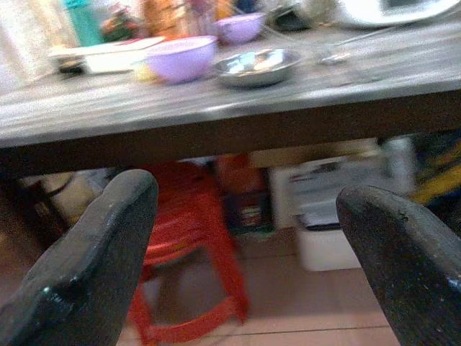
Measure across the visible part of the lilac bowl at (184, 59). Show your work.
Actual span ≈ 12.6 cm
Edge pixels: (149, 66), (214, 54)
Apparent span = √((214 − 149)² + (66 − 54)²) = 66 px
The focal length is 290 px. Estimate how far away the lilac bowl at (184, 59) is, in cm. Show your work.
Distance from the camera = focal length × actual span ÷ apparent span = 290 × 12.6 ÷ 66 = 55.4 cm
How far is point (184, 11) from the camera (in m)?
0.89
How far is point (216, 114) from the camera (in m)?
0.42
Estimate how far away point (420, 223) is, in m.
0.07
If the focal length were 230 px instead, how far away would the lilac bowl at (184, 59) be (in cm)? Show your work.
Distance from the camera = focal length × actual span ÷ apparent span = 230 × 12.6 ÷ 66 = 43.9 cm
